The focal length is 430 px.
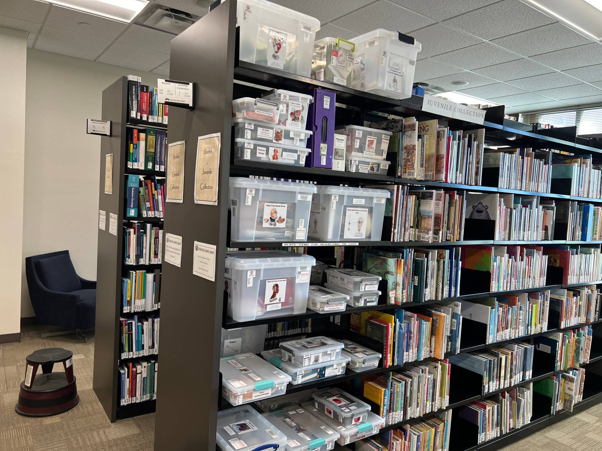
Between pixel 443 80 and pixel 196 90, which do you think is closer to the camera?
pixel 196 90

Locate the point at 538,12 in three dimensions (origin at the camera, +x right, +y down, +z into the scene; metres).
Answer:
(1.75, -1.57, 3.16)

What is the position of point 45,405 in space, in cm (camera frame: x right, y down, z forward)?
(-180, 127, 302)

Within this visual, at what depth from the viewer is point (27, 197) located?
4.82m

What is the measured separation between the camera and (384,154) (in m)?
2.30

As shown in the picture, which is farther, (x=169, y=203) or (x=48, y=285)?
(x=48, y=285)

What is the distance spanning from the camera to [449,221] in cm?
256

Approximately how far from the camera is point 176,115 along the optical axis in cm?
215

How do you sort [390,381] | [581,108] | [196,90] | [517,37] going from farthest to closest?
[581,108] → [517,37] → [390,381] → [196,90]

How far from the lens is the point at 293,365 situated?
6.70ft

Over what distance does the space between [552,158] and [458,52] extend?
1333 mm

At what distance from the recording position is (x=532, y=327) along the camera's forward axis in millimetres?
3174

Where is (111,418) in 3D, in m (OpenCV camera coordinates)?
(-1.33, 1.36, 3.02)

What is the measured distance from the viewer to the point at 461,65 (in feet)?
14.5

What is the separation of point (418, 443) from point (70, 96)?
5031mm

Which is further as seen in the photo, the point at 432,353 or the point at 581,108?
the point at 581,108

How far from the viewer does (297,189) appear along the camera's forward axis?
195cm

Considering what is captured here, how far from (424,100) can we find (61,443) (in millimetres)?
3036

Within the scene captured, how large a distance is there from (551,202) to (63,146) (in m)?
5.05

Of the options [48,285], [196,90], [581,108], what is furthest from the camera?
[581,108]

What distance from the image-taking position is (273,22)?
180cm

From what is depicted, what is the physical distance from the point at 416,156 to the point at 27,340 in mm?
4362

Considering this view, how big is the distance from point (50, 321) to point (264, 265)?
371cm
